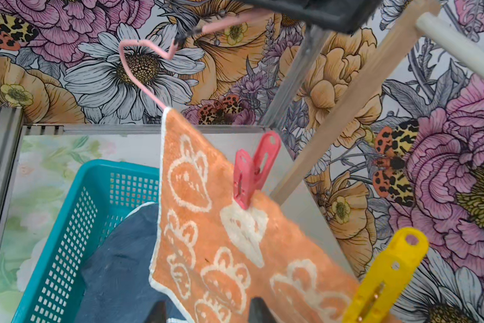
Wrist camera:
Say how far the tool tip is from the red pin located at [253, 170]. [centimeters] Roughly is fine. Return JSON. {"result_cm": 8}
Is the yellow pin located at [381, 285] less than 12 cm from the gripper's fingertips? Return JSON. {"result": true}
